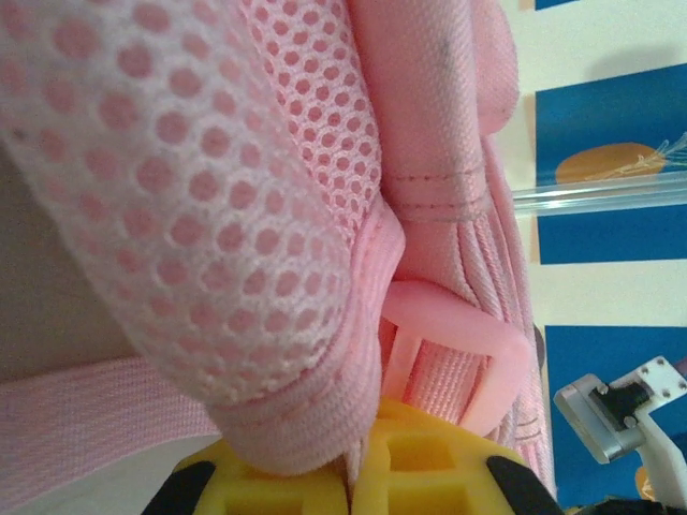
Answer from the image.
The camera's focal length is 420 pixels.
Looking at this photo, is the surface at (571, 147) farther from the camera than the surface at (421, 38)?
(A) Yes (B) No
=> A
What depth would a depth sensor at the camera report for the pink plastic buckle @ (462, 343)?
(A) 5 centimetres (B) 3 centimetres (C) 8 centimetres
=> C
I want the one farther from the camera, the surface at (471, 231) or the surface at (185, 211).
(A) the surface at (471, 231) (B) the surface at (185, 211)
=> A
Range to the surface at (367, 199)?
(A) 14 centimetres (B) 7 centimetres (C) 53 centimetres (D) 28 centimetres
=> B
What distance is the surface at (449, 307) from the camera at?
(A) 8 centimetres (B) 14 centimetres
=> A
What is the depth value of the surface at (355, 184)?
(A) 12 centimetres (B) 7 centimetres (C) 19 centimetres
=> B
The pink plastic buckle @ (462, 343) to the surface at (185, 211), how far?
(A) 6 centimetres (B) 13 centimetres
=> A
